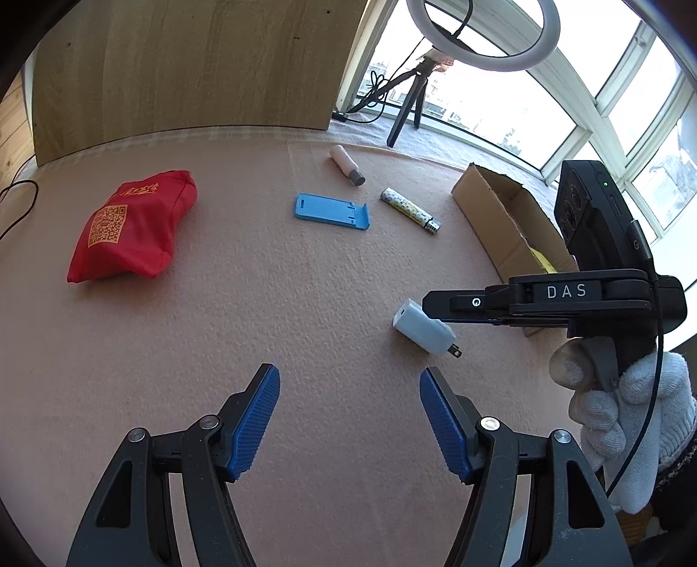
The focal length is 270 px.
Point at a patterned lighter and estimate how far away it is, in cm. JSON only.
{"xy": [388, 196], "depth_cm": 30.9}
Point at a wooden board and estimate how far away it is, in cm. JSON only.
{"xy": [274, 81], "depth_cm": 28.7}
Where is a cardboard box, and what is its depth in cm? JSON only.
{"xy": [509, 223], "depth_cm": 28.9}
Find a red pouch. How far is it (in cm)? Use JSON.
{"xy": [129, 235], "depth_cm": 14.5}
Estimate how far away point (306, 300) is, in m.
0.21
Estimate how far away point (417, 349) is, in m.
0.22
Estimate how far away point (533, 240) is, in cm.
39.9
